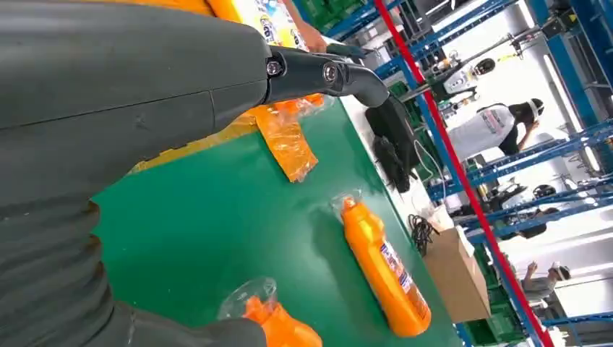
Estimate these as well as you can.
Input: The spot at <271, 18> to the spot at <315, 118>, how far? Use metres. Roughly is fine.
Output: 0.25 m
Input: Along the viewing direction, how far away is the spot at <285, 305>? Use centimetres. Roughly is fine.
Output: 38 cm
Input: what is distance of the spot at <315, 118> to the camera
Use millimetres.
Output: 721 mm
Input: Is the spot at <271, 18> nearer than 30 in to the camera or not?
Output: yes
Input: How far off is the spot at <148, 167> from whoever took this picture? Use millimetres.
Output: 307 mm
